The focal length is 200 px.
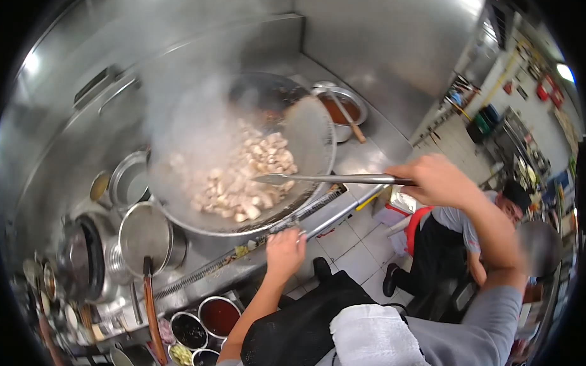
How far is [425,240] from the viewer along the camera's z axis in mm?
999

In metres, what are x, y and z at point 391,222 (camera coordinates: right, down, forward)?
(0.885, 0.350, 1.564)

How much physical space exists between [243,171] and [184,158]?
9.80 inches

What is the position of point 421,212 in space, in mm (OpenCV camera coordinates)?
(919, 211, 1162)

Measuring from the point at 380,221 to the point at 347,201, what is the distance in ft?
3.13

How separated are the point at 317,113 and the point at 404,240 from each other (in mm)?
1225

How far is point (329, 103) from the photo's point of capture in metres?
1.05

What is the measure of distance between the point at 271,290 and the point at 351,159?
2.449 ft

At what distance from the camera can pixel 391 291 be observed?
132.8 cm

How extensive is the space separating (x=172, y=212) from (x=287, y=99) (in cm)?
63.7

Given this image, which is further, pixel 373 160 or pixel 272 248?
pixel 373 160

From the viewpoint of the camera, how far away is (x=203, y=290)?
0.64 metres

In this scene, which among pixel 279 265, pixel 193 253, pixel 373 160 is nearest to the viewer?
pixel 279 265

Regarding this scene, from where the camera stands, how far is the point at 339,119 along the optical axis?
102.3 centimetres

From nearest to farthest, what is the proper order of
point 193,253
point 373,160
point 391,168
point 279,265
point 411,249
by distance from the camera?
point 391,168, point 279,265, point 193,253, point 373,160, point 411,249

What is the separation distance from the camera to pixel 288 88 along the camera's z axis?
772 millimetres

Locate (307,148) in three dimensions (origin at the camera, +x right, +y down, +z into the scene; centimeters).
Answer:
(5.4, -13.1, 73.4)

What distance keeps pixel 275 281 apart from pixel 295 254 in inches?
3.44

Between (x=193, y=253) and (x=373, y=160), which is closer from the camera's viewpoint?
(x=193, y=253)

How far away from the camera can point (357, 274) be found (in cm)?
143.5

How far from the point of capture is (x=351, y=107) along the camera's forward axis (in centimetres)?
87.1

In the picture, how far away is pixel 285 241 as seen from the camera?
47.4cm
